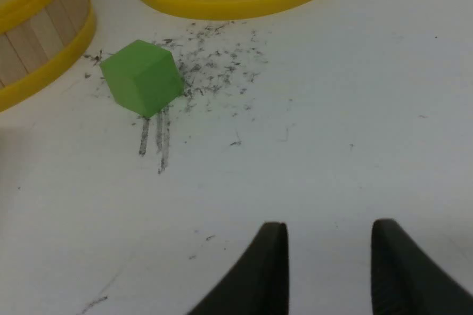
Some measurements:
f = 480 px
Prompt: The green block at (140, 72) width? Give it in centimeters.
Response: 4.9 centimeters

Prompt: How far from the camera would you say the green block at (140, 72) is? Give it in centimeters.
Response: 30.7 centimeters, roughly.

